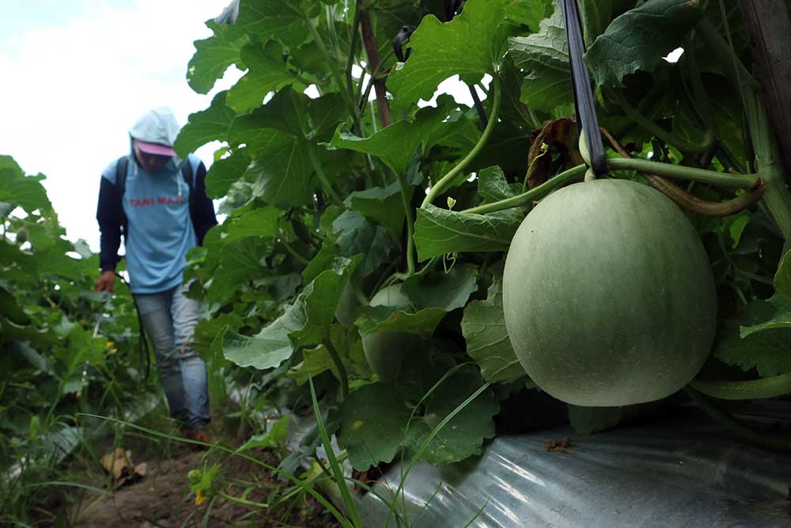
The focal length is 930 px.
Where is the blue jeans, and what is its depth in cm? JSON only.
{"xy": [177, 352], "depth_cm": 468.7}
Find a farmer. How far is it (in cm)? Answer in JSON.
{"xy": [160, 255], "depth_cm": 473.5}
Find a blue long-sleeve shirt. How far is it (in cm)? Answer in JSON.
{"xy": [153, 222], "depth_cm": 475.9}
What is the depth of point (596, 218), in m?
1.715
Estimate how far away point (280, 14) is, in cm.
253.5
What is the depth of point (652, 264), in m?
1.698
